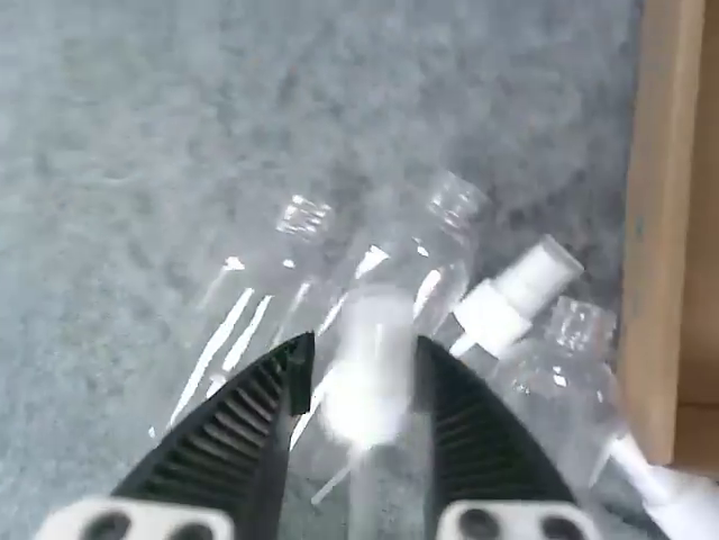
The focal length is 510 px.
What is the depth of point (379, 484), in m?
0.211
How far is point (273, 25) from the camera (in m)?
0.219
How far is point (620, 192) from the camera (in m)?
0.179
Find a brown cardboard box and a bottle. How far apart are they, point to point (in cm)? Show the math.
Brown cardboard box: pixel (688, 407), depth ≈ 17.2 cm
Bottle: pixel (492, 317), depth ≈ 18.6 cm
Difference across the image ≈ 6.9 cm
Depth difference = 18.6 − 17.2 = 1.4 cm
Total distance = √(difference across the image² + depth difference²) = √(6.9² + 1.4²) = 7.0 cm
